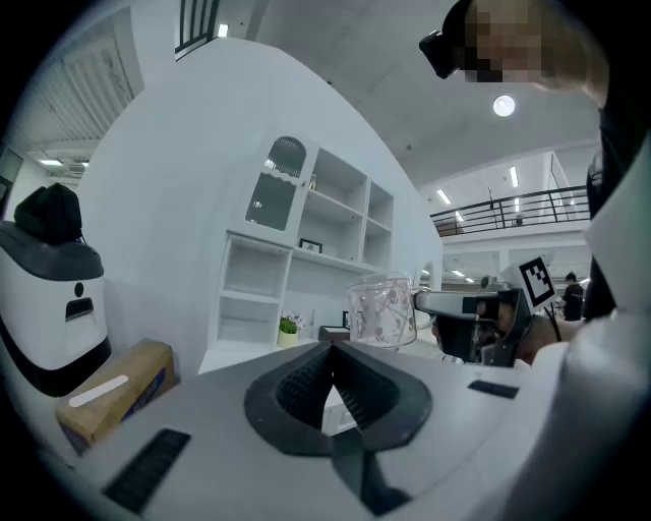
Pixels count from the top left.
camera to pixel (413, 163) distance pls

4.3 m

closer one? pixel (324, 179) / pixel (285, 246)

pixel (285, 246)

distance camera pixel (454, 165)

3.5 m

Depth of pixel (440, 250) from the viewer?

2.1 m

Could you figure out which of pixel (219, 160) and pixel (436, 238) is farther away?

pixel (436, 238)

